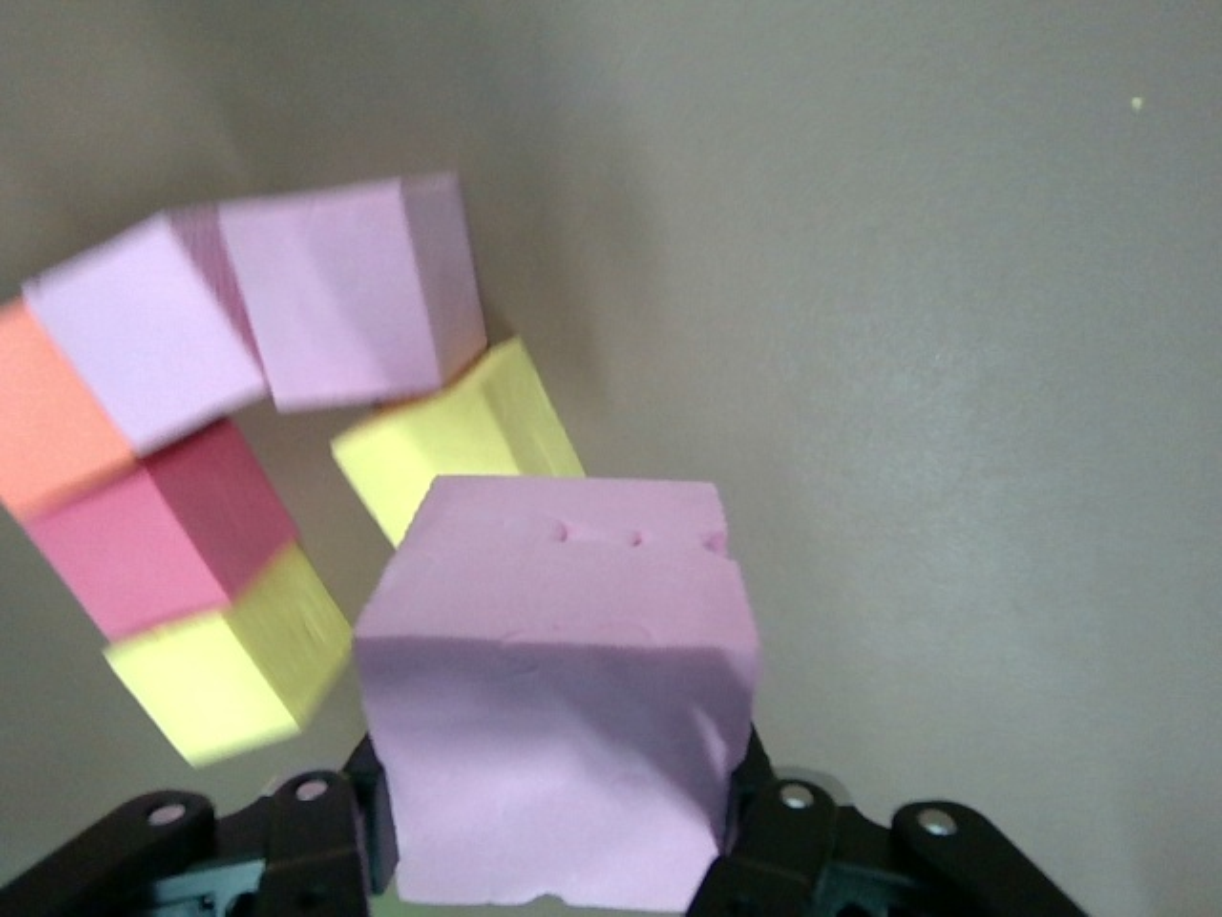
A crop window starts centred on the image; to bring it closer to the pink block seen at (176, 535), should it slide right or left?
Left
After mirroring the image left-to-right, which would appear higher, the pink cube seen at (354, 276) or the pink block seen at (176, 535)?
The pink cube
